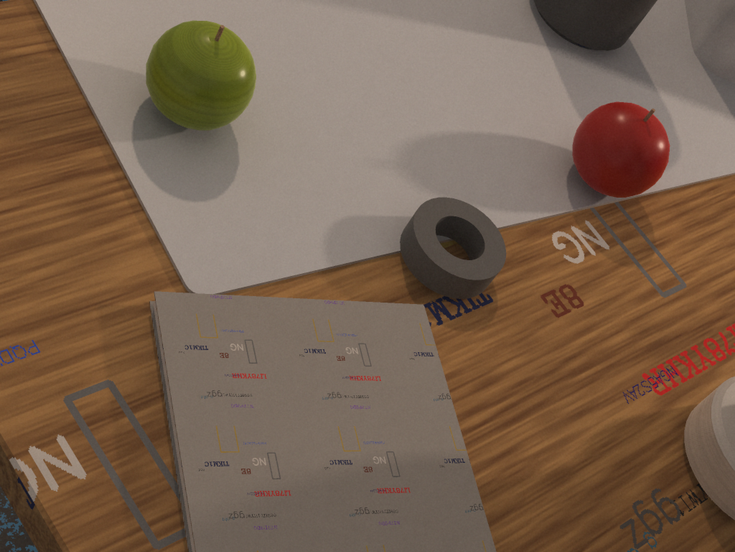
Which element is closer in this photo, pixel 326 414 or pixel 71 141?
pixel 326 414

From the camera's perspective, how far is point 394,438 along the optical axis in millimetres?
660

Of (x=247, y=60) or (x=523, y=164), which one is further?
(x=523, y=164)

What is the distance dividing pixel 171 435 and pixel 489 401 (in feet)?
0.617

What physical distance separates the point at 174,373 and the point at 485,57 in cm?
37.7

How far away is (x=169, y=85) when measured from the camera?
70.4 cm

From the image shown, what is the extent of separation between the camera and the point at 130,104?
2.410ft

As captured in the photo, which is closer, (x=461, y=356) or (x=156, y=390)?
(x=156, y=390)

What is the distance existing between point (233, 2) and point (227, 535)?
0.375m

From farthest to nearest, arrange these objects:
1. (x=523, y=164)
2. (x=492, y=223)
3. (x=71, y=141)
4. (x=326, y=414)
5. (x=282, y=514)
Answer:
(x=523, y=164)
(x=492, y=223)
(x=71, y=141)
(x=326, y=414)
(x=282, y=514)

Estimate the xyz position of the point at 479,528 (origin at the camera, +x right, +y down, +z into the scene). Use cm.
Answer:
(5.6, 12.7, 64.9)

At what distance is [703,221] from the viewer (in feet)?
2.920

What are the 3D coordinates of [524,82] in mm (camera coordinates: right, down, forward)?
(109, -134, 898)

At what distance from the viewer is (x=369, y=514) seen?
0.627 m

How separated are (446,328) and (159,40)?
22.7cm

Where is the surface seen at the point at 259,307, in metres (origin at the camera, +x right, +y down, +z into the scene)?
(-0.056, 0.017, 0.675)

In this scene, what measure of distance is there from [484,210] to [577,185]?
8.6cm

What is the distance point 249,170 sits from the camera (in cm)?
74.2

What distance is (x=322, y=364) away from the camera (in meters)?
0.670

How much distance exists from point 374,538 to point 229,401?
0.318 feet

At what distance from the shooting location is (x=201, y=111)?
0.709 m

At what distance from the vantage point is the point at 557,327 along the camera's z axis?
0.771 meters

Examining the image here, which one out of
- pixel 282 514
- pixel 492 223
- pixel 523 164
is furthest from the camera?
pixel 523 164
